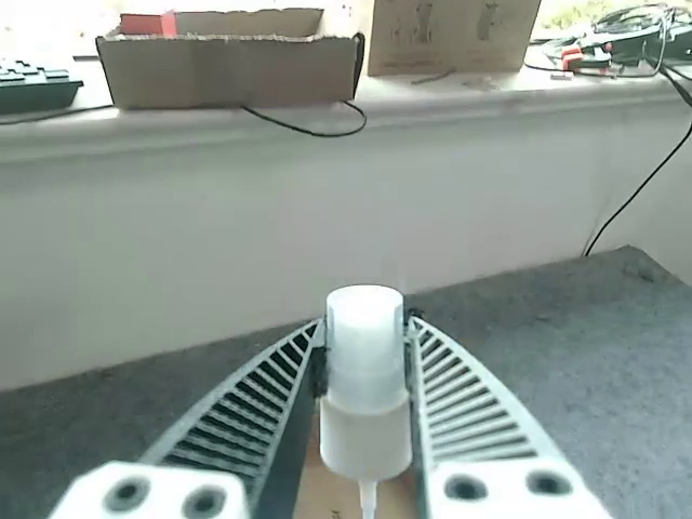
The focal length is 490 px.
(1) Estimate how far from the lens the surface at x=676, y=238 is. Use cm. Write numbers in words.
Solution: Eighty centimetres.
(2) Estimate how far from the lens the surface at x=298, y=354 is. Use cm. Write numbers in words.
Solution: Thirteen centimetres.
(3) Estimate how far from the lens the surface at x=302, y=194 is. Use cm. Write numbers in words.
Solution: Forty-eight centimetres.
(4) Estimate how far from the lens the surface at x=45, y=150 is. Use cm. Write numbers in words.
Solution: Thirty-five centimetres.
